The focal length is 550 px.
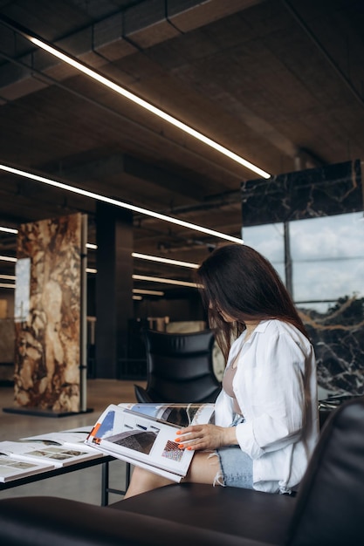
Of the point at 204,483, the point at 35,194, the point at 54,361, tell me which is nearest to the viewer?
the point at 204,483

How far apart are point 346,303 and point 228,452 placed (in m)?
4.57

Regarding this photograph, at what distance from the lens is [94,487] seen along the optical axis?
3525mm

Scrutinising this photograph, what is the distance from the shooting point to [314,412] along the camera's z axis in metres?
1.57

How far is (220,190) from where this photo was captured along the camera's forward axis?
11281 mm

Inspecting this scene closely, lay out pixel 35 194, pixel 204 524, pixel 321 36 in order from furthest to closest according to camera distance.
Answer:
1. pixel 35 194
2. pixel 321 36
3. pixel 204 524

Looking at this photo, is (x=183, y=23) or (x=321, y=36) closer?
(x=183, y=23)

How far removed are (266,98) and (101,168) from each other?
3407 mm

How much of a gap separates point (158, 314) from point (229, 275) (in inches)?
870

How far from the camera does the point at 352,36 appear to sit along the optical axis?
589 cm

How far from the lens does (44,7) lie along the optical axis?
5.29 m

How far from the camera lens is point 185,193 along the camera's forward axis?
35.2 feet

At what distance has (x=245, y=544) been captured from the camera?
0.88 meters

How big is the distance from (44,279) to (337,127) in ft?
15.4

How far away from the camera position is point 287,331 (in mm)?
1569

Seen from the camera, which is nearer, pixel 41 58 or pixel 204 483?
pixel 204 483

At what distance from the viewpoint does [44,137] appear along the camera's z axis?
847 centimetres

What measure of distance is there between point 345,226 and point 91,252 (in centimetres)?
1035

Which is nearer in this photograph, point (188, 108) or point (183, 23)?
point (183, 23)

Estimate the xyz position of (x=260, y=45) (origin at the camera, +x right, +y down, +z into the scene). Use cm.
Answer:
(85, -245, 597)

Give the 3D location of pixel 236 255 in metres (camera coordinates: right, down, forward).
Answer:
(0.16, -0.05, 1.67)

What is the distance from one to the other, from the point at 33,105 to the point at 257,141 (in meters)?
3.44

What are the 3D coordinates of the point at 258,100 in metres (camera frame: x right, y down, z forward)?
(0.99, -2.23, 7.17)
